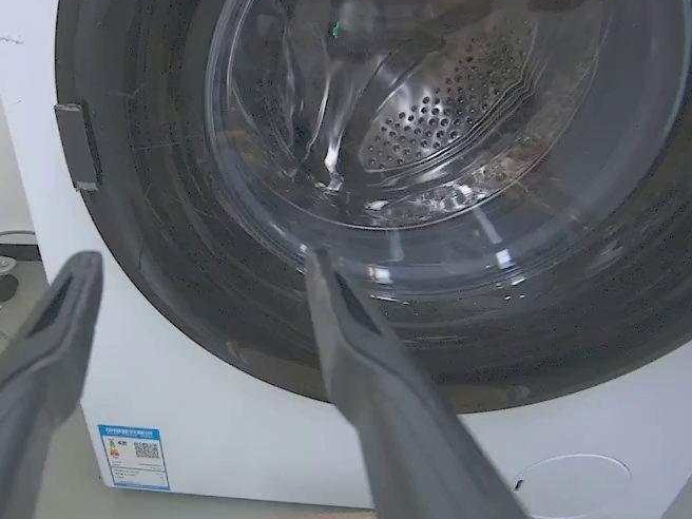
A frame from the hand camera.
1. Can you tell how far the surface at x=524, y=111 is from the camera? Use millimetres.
427 mm.
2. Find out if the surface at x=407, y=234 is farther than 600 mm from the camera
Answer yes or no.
No.
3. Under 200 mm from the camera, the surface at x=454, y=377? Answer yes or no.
No.
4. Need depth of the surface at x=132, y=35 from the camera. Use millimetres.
296 mm.
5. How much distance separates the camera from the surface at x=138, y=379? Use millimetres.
473 mm.
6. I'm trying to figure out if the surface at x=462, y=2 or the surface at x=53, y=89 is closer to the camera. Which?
The surface at x=53, y=89.
